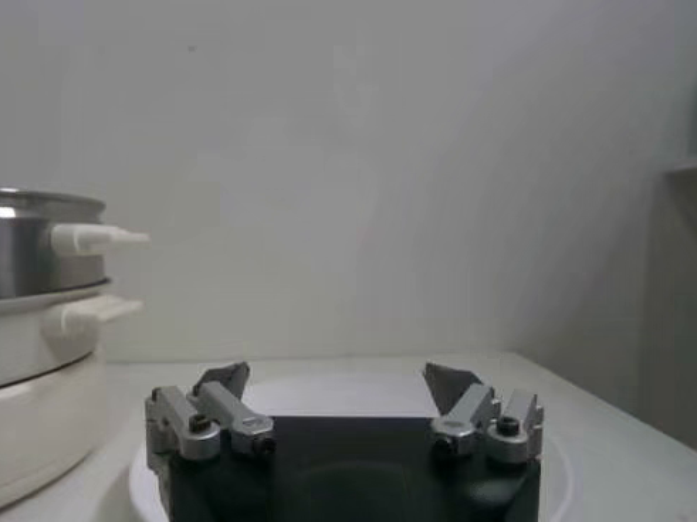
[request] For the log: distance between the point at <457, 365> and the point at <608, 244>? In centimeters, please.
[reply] The distance is about 31.0 centimeters.
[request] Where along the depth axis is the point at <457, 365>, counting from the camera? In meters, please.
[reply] Depth: 0.663 meters.
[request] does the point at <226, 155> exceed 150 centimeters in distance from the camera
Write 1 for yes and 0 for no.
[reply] 0
